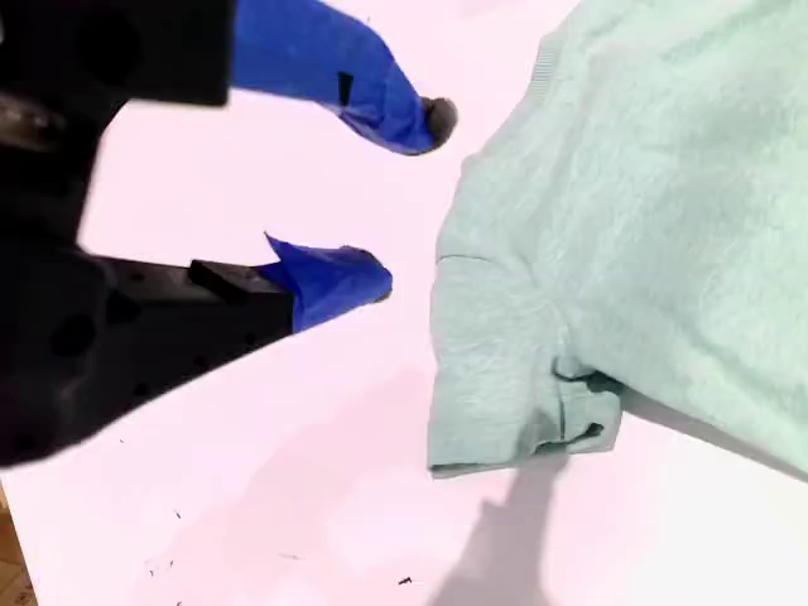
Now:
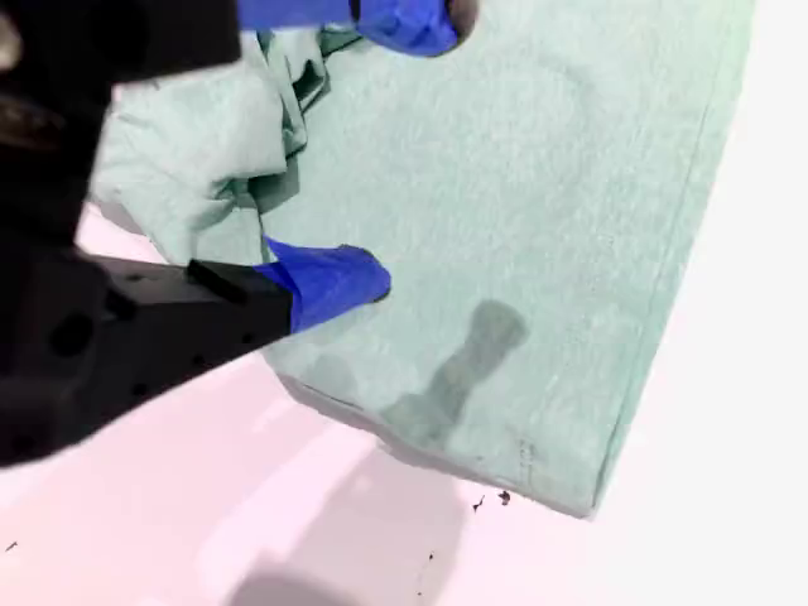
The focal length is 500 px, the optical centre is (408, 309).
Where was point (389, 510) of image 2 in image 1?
out of view
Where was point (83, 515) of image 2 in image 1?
[432, 566]
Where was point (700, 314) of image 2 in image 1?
out of view
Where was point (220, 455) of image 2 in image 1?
[648, 553]
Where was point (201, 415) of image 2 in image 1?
[601, 486]
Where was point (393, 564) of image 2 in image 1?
out of view
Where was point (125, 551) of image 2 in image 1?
out of view
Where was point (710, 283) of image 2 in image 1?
out of view
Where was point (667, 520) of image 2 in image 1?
out of view
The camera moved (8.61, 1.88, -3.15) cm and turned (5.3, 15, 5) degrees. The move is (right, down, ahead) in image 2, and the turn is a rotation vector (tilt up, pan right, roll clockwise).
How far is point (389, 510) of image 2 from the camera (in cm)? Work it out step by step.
In image 1: out of view, so can't triangulate
Depth ≈ 12.0 cm
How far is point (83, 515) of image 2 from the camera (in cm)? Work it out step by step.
In image 1: (432, 566)
Lens distortion: small
Corrected for the turn = (432, 566) rotated by (-5.3, -15, -5) degrees = (324, 635)
Parallax in x = 324 − 83 = 241 px
Pixels from centre = 324 − 408 = -84 px
Depth = (focal length × move right − pixels from centre × move ahead) / parallax = (500 × 8.61 − (-84) × (-3.15)) / 241 = (4305 − 264.6) / 241 = 4040.4 / 241 = 16.8 cm
